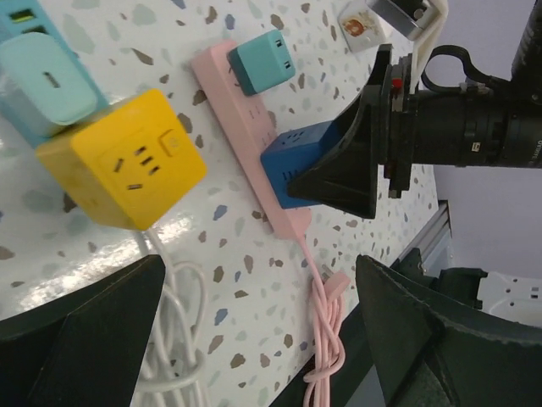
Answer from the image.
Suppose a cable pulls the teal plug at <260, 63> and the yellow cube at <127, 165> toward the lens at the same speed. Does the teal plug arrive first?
No.
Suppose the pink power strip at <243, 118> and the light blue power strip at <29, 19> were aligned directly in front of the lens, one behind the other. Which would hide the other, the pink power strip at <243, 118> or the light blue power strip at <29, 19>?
The light blue power strip.
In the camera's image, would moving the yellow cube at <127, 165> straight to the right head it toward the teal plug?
Yes.
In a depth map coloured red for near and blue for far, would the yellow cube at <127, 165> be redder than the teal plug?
Yes.
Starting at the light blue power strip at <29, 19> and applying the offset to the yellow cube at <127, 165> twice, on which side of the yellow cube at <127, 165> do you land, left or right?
Right.
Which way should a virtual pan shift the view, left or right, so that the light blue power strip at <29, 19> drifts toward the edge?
Right.
